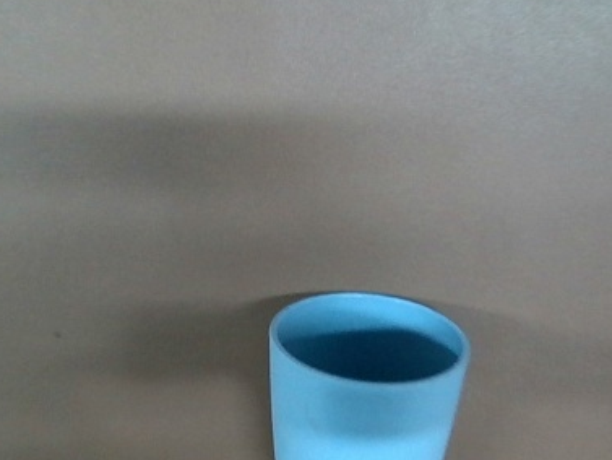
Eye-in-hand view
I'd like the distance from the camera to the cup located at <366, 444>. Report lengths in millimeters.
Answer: Around 231 mm.
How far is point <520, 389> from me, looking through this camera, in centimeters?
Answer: Around 28.4 cm.
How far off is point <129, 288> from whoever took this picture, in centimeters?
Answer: Around 28.8 cm.
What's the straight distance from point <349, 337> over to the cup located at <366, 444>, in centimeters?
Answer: Around 5.9 cm.
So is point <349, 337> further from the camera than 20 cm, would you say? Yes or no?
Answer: Yes.
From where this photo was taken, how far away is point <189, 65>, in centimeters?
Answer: Around 26.0 cm.
